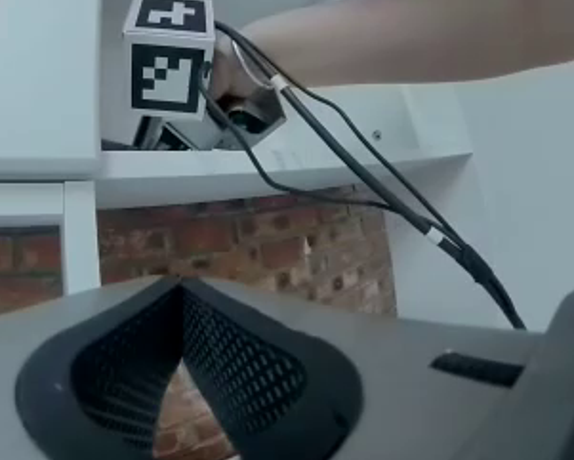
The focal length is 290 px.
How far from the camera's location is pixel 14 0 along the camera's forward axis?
0.067 meters

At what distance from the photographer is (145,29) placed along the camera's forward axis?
0.439 feet

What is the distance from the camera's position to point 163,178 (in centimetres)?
14.7

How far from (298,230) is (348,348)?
0.596 m

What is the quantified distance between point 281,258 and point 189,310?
531 millimetres

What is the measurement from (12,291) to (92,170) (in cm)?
35.4

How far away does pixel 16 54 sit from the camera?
0.074 metres

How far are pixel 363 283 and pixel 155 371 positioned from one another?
794mm

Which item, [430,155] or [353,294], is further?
[353,294]

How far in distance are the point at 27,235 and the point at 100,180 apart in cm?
32.0

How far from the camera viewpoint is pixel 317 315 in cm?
9.7

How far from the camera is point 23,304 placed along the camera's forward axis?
0.998 feet

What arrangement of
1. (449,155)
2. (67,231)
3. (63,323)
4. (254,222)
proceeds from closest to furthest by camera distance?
(63,323), (67,231), (449,155), (254,222)

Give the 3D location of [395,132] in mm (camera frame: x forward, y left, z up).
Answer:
(409, -160, 128)

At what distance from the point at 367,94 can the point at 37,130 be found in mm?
440

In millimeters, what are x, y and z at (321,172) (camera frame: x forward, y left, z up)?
(270, -32, 51)

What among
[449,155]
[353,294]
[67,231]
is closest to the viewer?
[67,231]

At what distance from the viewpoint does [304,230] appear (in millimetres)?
689

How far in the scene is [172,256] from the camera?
46.5cm

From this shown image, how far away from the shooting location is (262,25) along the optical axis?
0.191 meters

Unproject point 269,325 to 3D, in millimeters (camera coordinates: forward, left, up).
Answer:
(85, 4, -26)

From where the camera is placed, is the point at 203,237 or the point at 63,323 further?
the point at 203,237

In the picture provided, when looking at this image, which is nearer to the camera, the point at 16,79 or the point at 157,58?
the point at 16,79
